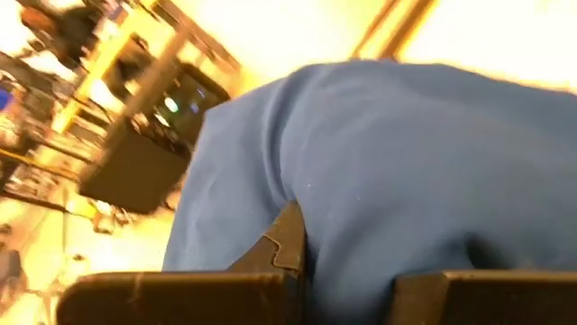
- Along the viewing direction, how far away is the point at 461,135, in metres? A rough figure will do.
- It's 0.08 m away.
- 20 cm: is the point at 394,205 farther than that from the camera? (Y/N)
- N.
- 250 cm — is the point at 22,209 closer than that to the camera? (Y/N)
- N.
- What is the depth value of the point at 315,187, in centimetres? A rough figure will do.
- Estimated at 8 cm.
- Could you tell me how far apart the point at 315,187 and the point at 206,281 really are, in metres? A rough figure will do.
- I'd say 0.05 m.
